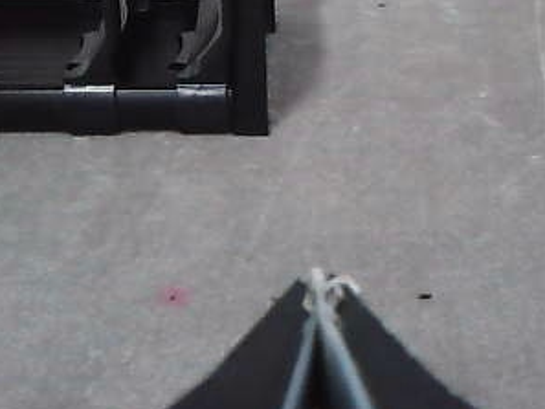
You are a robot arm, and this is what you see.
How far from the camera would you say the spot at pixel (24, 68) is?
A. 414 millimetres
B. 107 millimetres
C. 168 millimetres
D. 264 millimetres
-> A.
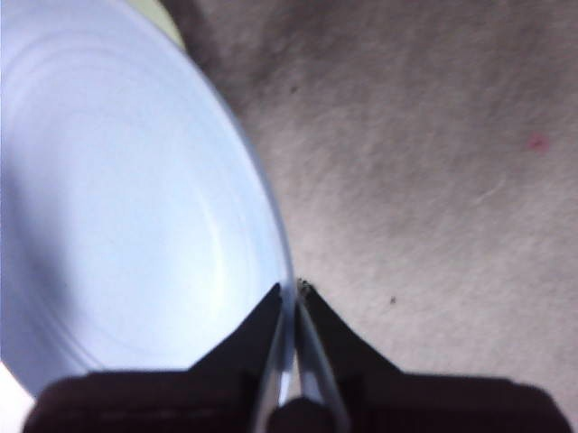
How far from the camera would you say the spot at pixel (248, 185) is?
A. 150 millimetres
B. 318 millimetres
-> A.
